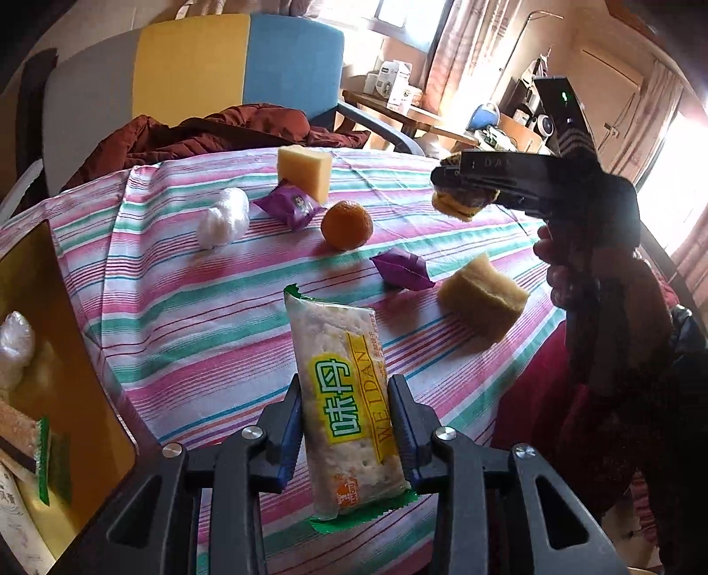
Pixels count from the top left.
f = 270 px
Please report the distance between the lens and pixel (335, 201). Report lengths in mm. The camera is separated from pixel (335, 201) by 332 mm.
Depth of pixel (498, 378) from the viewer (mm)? The distance from the camera to pixel (498, 378) is 216 mm.
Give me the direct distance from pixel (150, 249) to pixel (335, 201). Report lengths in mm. The segment joining pixel (150, 249) and pixel (335, 201) has a length of 228 mm.
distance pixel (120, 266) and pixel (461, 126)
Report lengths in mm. Taking depth into account, pixel (120, 266) and pixel (461, 126) are 1898 mm apart.
